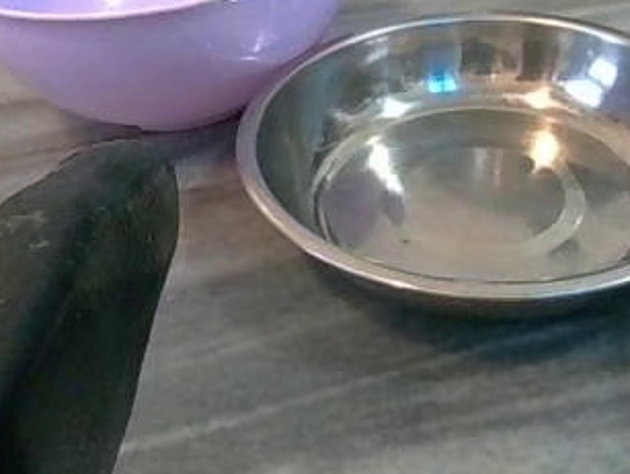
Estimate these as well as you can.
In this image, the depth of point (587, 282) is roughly 17.7 centimetres.
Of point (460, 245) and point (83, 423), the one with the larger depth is point (460, 245).
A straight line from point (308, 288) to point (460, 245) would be 4.3 centimetres long.
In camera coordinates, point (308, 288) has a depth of 22.4 centimetres.
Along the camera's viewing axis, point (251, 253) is 23.6 centimetres out.
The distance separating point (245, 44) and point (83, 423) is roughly 18.4 centimetres.
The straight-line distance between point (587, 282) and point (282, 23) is 12.2 centimetres.
